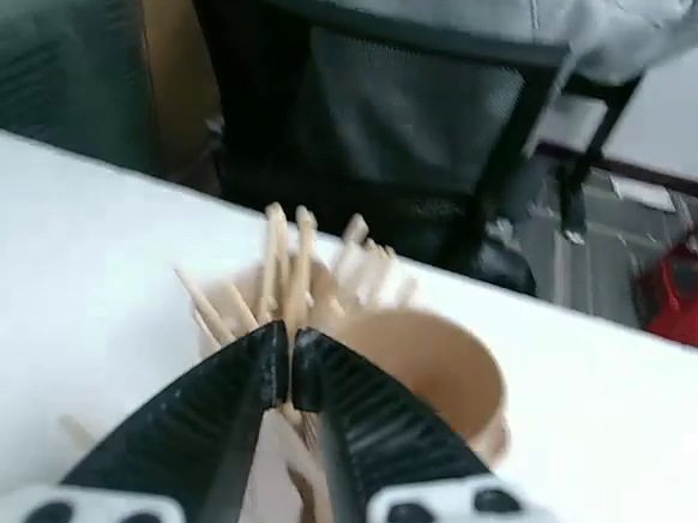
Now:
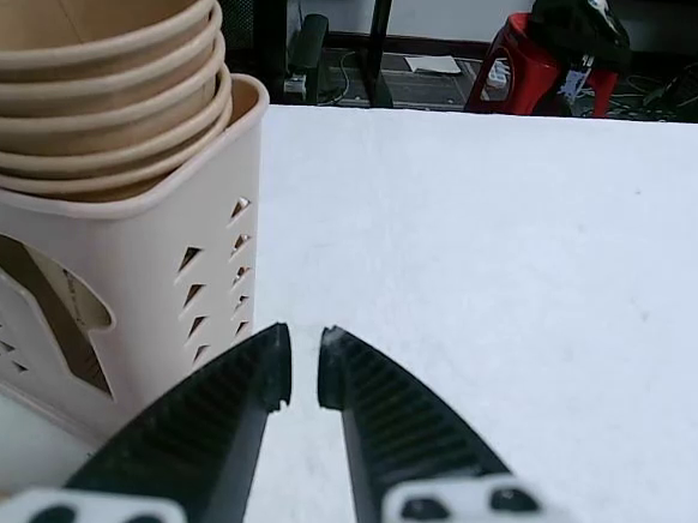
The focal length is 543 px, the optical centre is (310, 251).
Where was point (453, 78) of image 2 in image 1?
[663, 215]
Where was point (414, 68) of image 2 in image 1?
[620, 194]
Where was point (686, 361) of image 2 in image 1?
out of view
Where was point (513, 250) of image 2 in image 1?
[676, 508]
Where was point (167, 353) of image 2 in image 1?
out of view
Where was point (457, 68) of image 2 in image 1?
[671, 206]
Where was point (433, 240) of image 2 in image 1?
[600, 472]
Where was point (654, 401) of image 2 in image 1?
out of view
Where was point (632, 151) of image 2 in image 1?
out of view
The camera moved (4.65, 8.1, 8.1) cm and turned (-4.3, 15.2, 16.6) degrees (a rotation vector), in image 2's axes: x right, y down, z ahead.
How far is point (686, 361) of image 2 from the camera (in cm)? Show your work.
Same point in image 1: out of view, so can't triangulate
Depth ~ 29.7 cm
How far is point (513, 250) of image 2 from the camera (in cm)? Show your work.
Same point in image 1: (676, 508)
Lens distortion: small
Corrected for the turn = (676, 508) rotated by (4.3, -15.2, -16.6) degrees = (532, 352)
Parallax in y = 352 - 250 = 102 px
Pixels from centre = 352 - 251 = 101 px
Depth = (focal length * move down - pixels from centre * move ahead) / parallax = (543 * 8.1 - 101 * 8.1) / 102 = (4398.3 - 818.1) / 102 = 3580.2 / 102 = 35.1 cm
